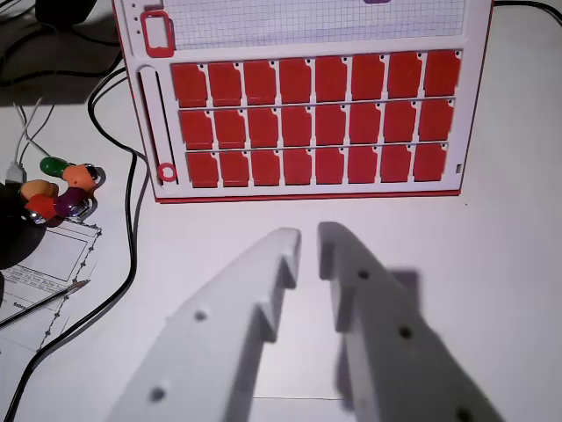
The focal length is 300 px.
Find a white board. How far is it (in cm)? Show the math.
Position in the image: (471, 103)
Endpoints: (133, 101), (476, 101)
Size in pixels = 476 - 133 = 343 px
Physical size ≈ 30.7 cm
Distance from the camera = focal length · physical size / size in pixels = 300 · 30.7 / 343 = 26.9 cm
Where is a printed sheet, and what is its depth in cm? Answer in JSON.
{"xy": [44, 264], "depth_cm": 30.6}
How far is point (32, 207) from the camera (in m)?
0.304
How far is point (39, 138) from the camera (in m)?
0.370
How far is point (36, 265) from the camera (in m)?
0.306
